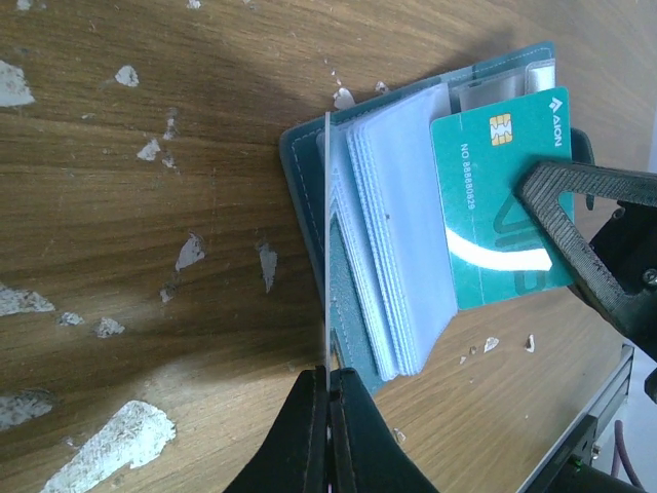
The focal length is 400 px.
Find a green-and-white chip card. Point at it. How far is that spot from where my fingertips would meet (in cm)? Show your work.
Where the fingertips would meet: at (330, 395), depth ~ 9.5 cm
Green-and-white chip card: at (503, 259), depth ~ 17.0 cm
Forward = object depth - fingertip depth = 17.0 - 9.5 = 7.5 cm
Right of the fingertips ~ 7.4 cm
Down from the fingertips ~ -3.1 cm
Straight-line distance = sqrt(forward**2 + right**2 + down**2) = sqrt(7.5**2 + 7.4**2 + (-3.1)**2) = 11.0 cm
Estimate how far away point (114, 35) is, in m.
0.084
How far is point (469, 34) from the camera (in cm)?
17.5
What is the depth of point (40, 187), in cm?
7.9
